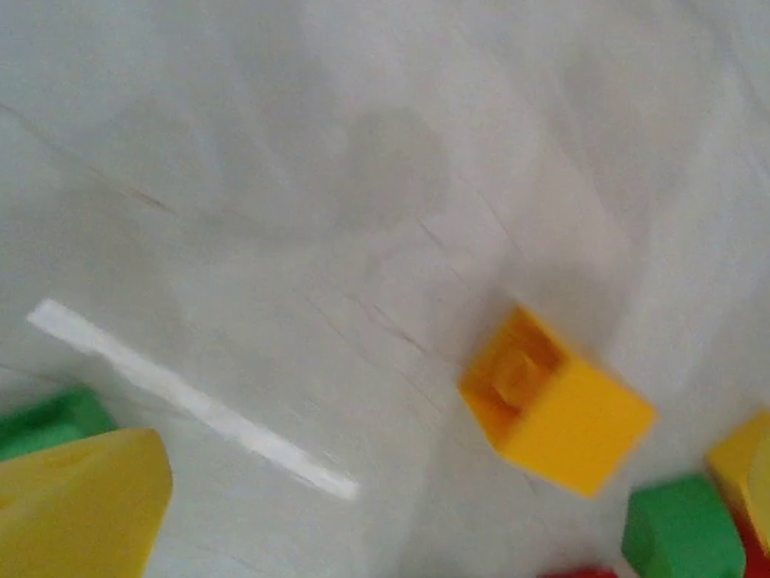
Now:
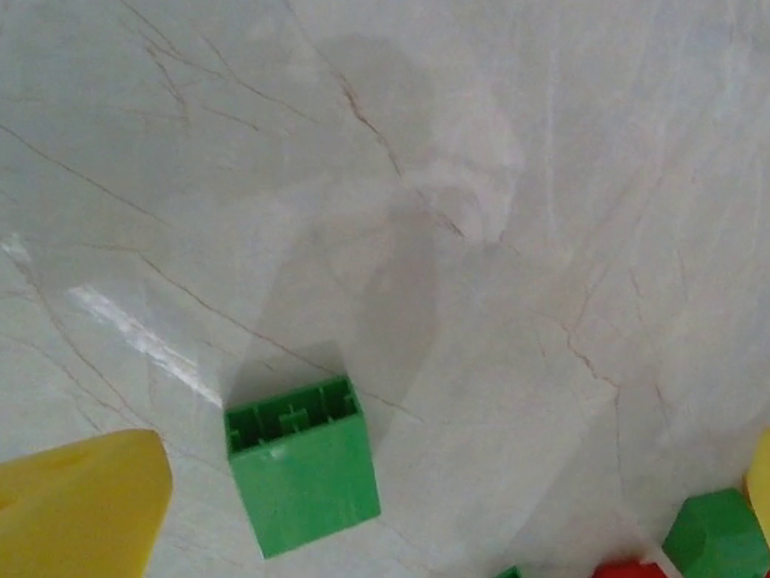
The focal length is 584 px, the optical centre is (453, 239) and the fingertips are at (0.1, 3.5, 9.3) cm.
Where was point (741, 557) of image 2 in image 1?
[701, 553]
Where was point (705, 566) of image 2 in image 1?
[660, 566]
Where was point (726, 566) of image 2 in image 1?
[684, 564]
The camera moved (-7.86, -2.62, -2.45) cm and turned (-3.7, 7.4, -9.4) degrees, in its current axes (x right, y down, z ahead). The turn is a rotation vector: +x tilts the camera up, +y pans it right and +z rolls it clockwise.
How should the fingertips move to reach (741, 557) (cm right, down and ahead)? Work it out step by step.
Same point in image 1: (701, 553)
Lens distortion: small
With the camera's turn undone = (701, 553) rotated by (3.7, -7.4, 9.4) degrees = (563, 523)
Parallax in x = 563 - 741 = -178 px
Pixels from centre = 563 - 453 = 110 px
Depth = (focal length × move right - pixels from centre × move ahead) / parallax = (584 × (-7.86) - 110 × (-2.45)) / (-178) = (-4590.24 - (-269.5)) / (-178) = -4320.74 / (-178) = 24.3 cm
Right of the camera ≈ 12.2 cm
Down from the camera ≈ 13.5 cm
From the fingertips = (right, down, depth) - fingertips = (12.2, 13.5, 24.3) - (0.1, 3.5, 9.3) = (12.1, 10.0, 15.0) cm
Would the fingertips close on that exact spot? no
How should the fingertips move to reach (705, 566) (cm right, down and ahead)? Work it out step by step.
Same point in image 1: (660, 566)
Lens distortion: small
With the camera's turn undone = (660, 566) rotated by (3.7, -7.4, 9.4) degrees = (524, 531)
Parallax in x = 524 - 705 = -181 px
Pixels from centre = 524 - 453 = 71 px
Depth = (focal length × move right - pixels from centre × move ahead) / parallax = (584 × (-7.86) - 71 × (-2.45)) / (-181) = (-4590.24 - (-173.95)) / (-181) = -4416.29 / (-181) = 24.4 cm
Right of the camera ≈ 10.7 cm
Down from the camera ≈ 13.9 cm
From the fingertips = (right, down, depth) - fingertips = (10.7, 13.9, 24.4) - (0.1, 3.5, 9.3) = (10.6, 10.4, 15.1) cm
Would the fingertips close on that exact spot? no
